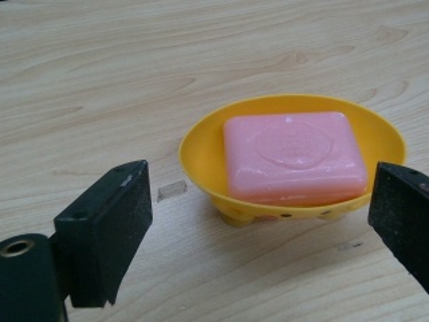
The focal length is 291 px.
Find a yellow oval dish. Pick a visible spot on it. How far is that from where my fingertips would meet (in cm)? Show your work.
Where the fingertips would meet: at (258, 177), depth ≈ 11.2 cm
Yellow oval dish: at (200, 151), depth ≈ 17.4 cm
Ahead = object depth − fingertip depth = 17.4 − 11.2 = 6.2 cm
Right of the fingertips ≈ -2.9 cm
Down from the fingertips ≈ -1.2 cm
Total distance = √(ahead² + right² + down²) = √(6.2² + (-2.9)² + (-1.2)²) = 6.9 cm
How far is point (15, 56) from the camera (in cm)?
27.0
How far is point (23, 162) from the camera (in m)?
0.215
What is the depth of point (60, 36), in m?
0.286
